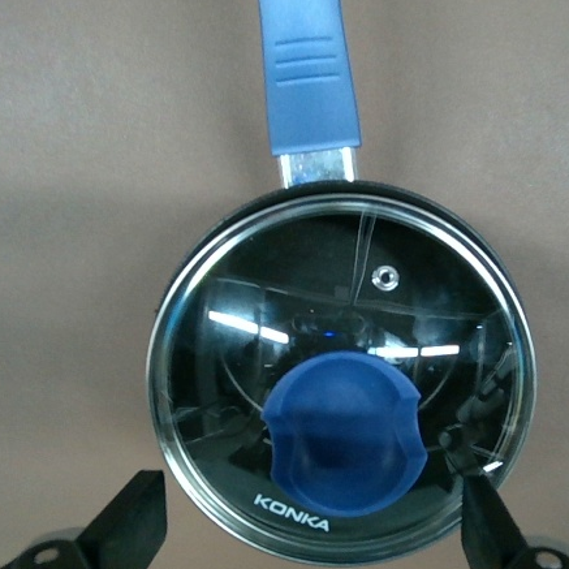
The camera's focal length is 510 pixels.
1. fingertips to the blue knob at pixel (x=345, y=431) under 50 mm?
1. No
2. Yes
2
